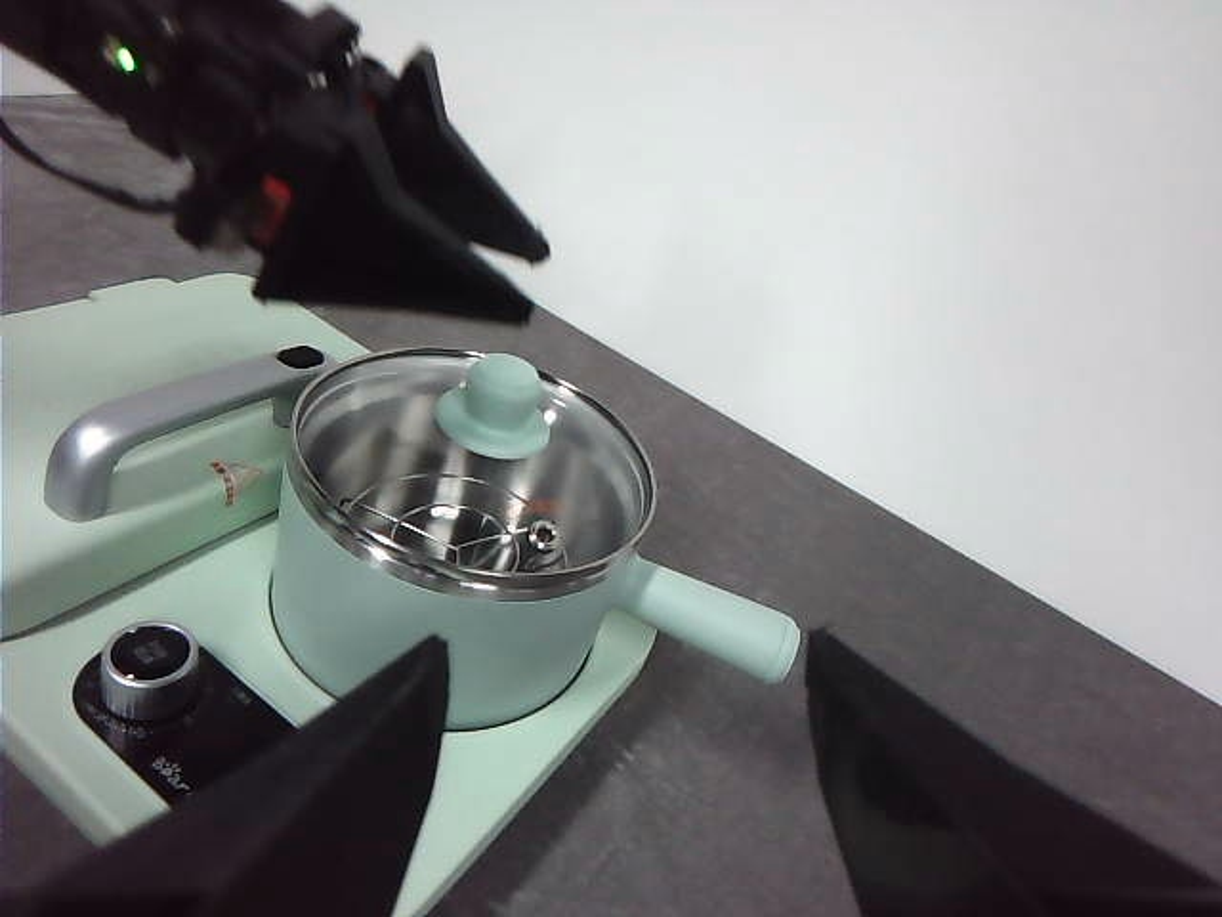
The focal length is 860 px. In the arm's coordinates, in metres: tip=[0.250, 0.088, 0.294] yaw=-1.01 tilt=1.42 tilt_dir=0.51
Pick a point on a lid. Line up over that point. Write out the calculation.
Lid: pixel (461, 469)
Going straight down, the gripper lands: below the image
Gap right in the image ≈ -0.041 m
Gap up in the image ≈ 0.277 m
Image right, in the arm's axes = (cos(yaw), sin(yaw)) = (cos(-1.01), sin(-1.01)) = (0.532, -0.847)
Image up, in the arm's axes = (-sin(yaw), cos(yaw)) = (0.847, 0.532)
Move = gap right · image right + gap up · image up = -0.041 · (0.532, -0.847) + 0.277 · (0.847, 0.532) = (0.213, 0.182) m
Target = tip + move = (0.250, 0.088) + (0.213, 0.182) = (0.463, 0.270) m
Distance to move = √(0.213² + 0.182²) = 0.280 m
Lined up to begin with (within 0.02 m)? 0.280 ≥ 0.02, so no
